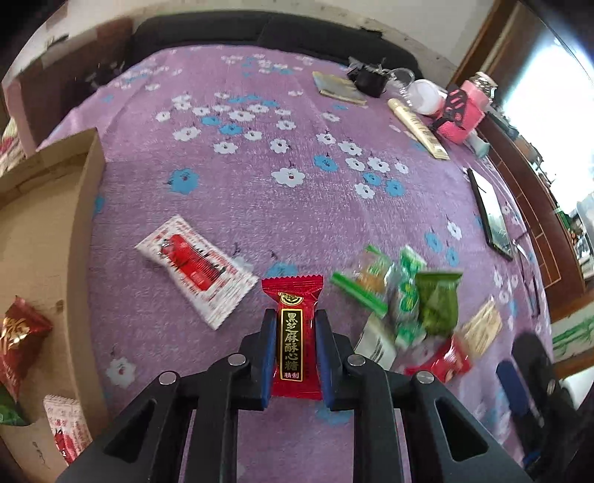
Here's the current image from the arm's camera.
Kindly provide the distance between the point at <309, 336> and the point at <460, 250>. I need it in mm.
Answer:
199 mm
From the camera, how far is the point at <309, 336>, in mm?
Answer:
107 mm
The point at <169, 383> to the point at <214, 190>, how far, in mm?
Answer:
136 mm
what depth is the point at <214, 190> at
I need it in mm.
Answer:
159 mm
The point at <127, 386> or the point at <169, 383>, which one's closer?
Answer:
The point at <169, 383>
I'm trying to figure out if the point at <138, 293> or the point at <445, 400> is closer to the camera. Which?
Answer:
The point at <445, 400>
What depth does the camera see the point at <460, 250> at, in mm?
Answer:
197 mm
